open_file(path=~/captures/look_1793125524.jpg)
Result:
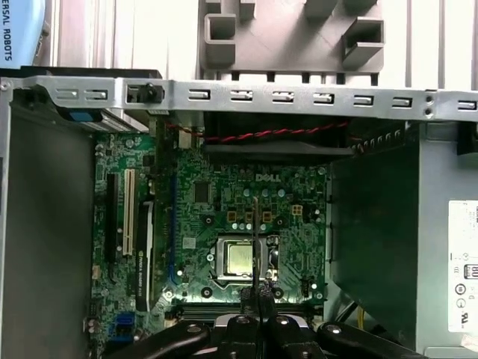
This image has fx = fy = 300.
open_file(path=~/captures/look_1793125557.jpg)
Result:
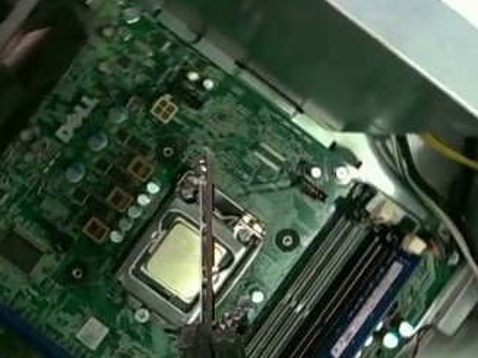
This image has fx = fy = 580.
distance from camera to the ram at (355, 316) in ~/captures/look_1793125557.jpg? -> Estimated at 292 millimetres.
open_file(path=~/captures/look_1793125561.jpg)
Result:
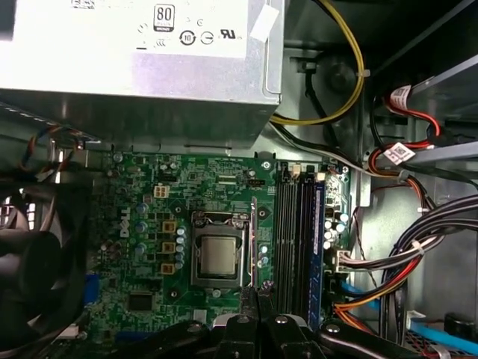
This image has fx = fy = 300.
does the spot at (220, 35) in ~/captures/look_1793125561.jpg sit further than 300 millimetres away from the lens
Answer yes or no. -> no
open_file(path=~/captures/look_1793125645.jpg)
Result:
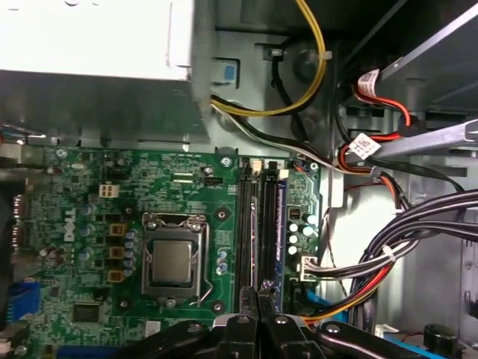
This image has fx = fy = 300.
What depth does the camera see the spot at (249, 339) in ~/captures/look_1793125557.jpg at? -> Its depth is about 299 millimetres.
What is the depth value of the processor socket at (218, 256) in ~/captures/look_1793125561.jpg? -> About 259 millimetres from the camera.
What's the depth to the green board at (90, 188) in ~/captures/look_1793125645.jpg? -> The camera is 237 millimetres from the green board at (90, 188) in ~/captures/look_1793125645.jpg.
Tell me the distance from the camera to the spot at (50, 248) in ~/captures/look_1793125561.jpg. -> Somewhere near 171 millimetres.
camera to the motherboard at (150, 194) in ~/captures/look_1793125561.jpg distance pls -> 263 millimetres, roughly.
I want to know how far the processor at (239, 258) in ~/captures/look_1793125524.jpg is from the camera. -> 305 millimetres from the camera.
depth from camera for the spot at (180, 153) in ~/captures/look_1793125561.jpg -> Somewhere near 272 millimetres.
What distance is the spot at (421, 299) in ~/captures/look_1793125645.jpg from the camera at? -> Roughly 266 millimetres from the viewpoint.
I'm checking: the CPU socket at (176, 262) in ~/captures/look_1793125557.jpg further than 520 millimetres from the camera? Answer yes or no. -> no
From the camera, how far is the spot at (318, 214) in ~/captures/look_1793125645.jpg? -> It's roughly 245 millimetres from the lens.
